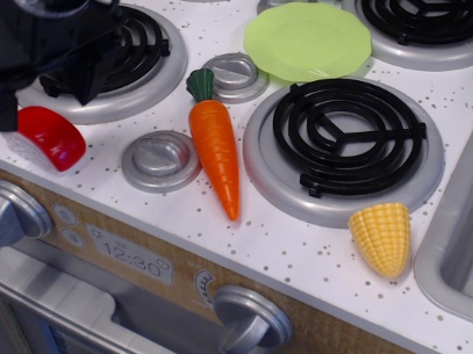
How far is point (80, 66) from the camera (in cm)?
43.4
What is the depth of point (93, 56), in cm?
41.4
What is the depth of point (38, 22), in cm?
35.3
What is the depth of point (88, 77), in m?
0.43
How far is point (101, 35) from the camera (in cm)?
41.5
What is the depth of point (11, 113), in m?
0.40
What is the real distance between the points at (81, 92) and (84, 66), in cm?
2.3
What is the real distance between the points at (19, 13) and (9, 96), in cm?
5.0
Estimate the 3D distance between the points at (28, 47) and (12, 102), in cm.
3.8
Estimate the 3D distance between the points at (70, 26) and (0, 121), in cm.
7.5
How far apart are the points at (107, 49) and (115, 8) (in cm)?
2.4
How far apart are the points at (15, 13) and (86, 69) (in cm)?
6.9
